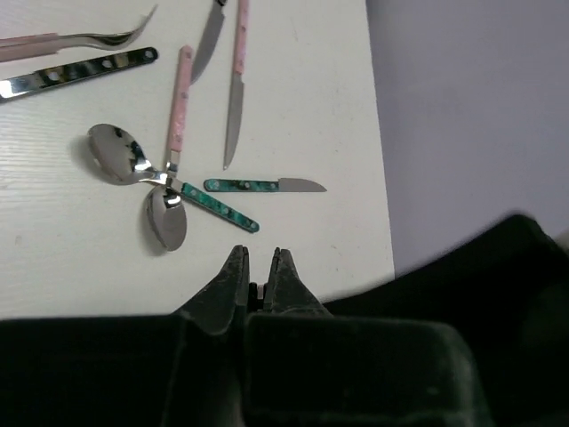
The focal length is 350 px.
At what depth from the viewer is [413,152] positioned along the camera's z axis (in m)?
0.73

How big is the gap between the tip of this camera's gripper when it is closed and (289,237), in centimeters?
34.7

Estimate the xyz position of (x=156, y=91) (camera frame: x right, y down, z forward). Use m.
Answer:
(-0.120, -0.125, 0.344)

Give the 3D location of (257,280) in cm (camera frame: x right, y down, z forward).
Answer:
(-0.6, 1.9, 10.4)

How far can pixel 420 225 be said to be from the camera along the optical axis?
2.436ft

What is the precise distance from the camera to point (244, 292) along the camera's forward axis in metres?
0.10

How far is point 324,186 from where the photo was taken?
58.9 cm

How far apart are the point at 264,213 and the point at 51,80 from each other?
0.883 ft

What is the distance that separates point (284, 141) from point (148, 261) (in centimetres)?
27.4

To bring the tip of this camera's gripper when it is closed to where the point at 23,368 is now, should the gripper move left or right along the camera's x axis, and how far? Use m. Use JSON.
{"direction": "left", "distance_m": 0.018}

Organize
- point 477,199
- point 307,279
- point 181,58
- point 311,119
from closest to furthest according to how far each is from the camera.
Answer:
1. point 181,58
2. point 307,279
3. point 311,119
4. point 477,199

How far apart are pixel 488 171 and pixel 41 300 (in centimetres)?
71.5

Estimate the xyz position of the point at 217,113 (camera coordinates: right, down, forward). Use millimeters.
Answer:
(-71, -121, 408)

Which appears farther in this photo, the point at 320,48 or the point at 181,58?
the point at 320,48

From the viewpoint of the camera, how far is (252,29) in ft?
1.56

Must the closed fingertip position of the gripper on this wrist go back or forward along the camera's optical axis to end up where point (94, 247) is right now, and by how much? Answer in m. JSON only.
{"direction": "forward", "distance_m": 0.133}

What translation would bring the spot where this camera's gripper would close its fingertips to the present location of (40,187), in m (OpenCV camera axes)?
(-0.170, -0.039, 0.105)

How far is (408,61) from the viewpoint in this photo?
708 millimetres

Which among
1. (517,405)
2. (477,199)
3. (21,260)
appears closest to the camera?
(517,405)

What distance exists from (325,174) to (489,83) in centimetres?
35.4

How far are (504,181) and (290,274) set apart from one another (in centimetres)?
68.4

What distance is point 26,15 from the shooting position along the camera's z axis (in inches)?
10.13

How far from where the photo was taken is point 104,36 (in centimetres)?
30.5

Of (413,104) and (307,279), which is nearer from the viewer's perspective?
(307,279)

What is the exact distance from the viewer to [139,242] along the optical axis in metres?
0.31

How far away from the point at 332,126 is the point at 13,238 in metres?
0.52

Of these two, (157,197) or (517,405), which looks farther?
(157,197)
